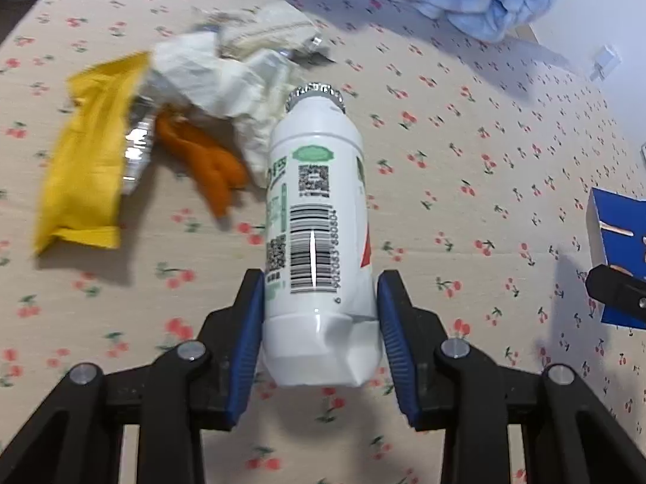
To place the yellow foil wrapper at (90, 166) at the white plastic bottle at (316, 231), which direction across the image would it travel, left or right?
right
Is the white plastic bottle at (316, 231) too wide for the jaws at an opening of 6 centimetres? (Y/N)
N.
